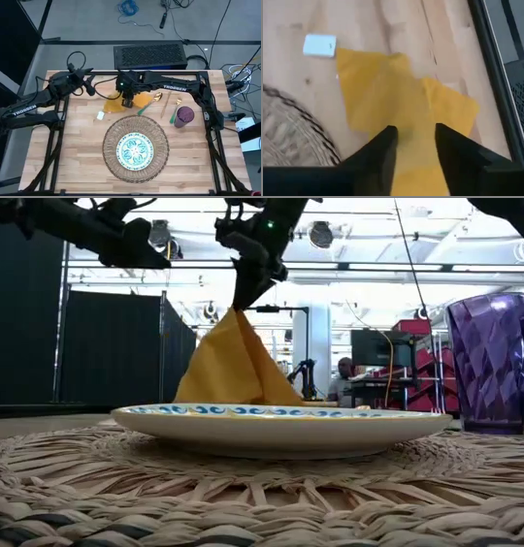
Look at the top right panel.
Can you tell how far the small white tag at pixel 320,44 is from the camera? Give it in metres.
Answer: I'd estimate 0.282 metres.
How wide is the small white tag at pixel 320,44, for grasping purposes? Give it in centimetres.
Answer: Around 4.9 centimetres across.
